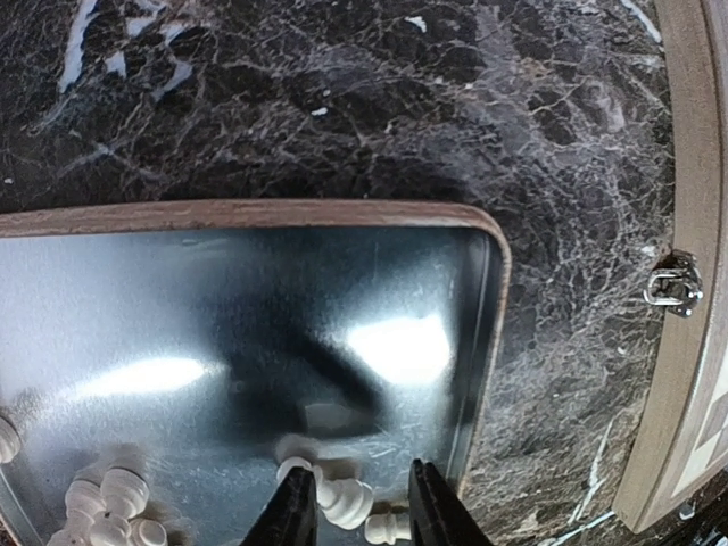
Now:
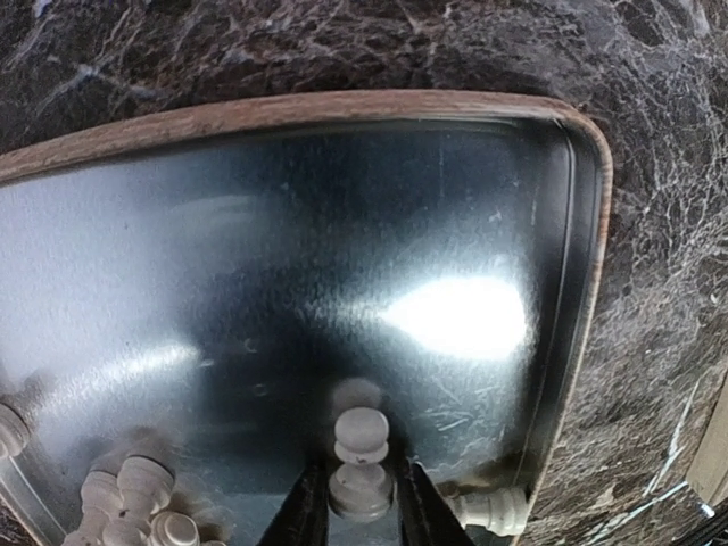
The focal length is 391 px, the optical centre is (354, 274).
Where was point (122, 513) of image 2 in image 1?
[106, 514]
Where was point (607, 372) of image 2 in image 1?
[517, 412]
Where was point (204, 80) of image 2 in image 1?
[198, 172]
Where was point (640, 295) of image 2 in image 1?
[545, 349]
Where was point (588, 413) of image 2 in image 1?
[502, 445]
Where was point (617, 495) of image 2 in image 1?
[541, 520]
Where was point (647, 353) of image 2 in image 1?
[555, 396]
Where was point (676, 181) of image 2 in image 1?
[579, 256]
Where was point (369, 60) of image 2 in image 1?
[324, 167]
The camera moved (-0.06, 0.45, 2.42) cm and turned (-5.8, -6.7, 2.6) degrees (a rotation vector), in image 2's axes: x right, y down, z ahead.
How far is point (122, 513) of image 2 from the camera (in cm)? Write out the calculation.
Match in image 1: (106, 514)
Lens distortion: too large to triangulate
Depth ≈ 7.2 cm
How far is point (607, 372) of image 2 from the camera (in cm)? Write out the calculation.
Match in image 1: (517, 412)
Lens distortion: too large to triangulate
Depth ≈ 9.5 cm
